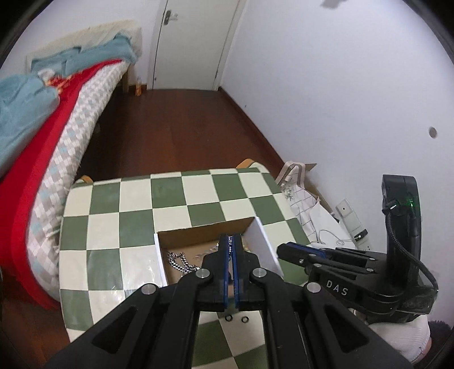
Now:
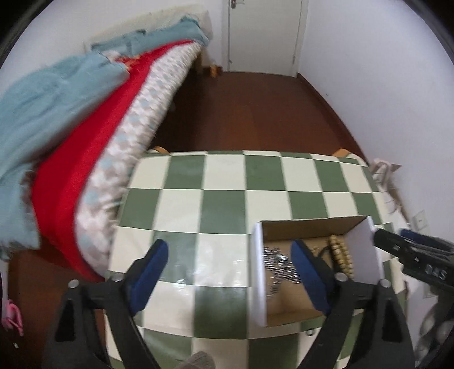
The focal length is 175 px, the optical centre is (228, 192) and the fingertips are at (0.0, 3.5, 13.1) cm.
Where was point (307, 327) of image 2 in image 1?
[225, 314]
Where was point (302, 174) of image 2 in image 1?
[201, 189]
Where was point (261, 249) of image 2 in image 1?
[160, 255]
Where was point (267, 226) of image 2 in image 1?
[164, 236]
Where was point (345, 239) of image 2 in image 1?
[244, 237]
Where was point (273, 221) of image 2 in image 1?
[167, 231]
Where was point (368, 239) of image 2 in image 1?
[260, 236]
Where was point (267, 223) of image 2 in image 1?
[162, 233]
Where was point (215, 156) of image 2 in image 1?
[128, 182]
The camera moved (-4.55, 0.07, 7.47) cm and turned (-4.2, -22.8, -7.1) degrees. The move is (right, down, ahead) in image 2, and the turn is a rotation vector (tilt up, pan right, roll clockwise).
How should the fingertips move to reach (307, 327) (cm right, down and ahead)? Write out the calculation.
In image 1: (225, 314)
Lens distortion: too large to triangulate
Estimated depth ≈ 17.7 cm
Right of the camera ≈ 11.5 cm
Down from the camera ≈ 19.5 cm
From the fingertips = (right, down, depth) - fingertips = (11.5, 19.5, 17.7) - (0.0, 3.5, 13.1) = (11.5, 16.0, 4.6) cm
Between the fingers? no
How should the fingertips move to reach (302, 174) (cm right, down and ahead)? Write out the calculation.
In image 1: (201, 189)
Lens distortion: too large to triangulate
Estimated depth ≈ 32.2 cm
Right of the camera ≈ 14.7 cm
Down from the camera ≈ -3.5 cm
From the fingertips = (right, down, depth) - fingertips = (14.7, -3.5, 32.2) - (0.0, 3.5, 13.1) = (14.7, -7.0, 19.1) cm
Between the fingers? no
